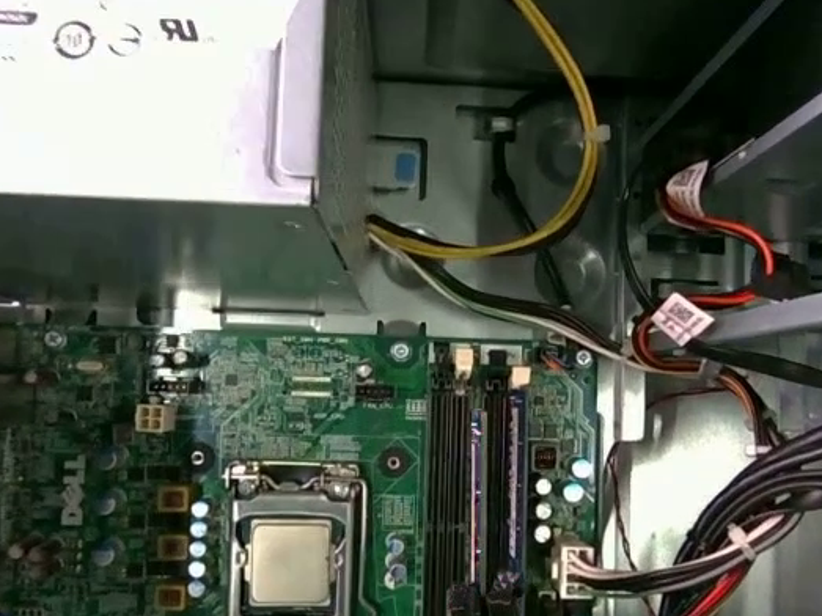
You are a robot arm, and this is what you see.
If the CPU tows the ram behind it, which way is the pair heading in the image, left or right?
Answer:
left
Going sideways from the left border of the picture to the CPU, would the path cross the ram's horizontal position?
Answer:
no
